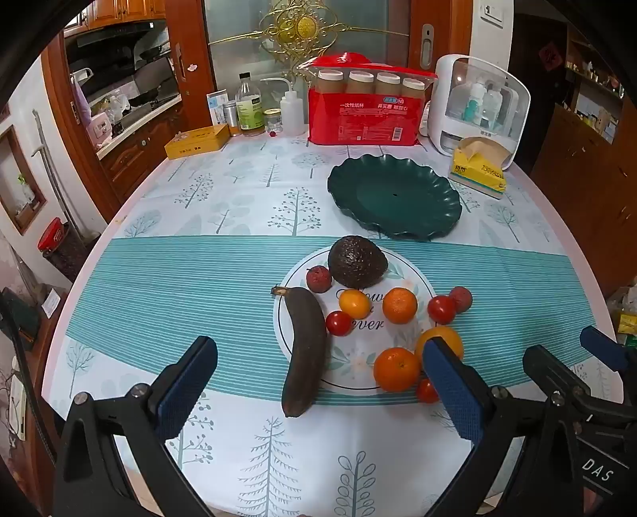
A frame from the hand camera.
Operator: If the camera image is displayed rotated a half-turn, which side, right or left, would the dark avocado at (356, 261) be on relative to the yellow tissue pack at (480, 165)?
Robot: Right.
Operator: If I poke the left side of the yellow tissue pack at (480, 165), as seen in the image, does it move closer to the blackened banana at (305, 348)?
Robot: No.
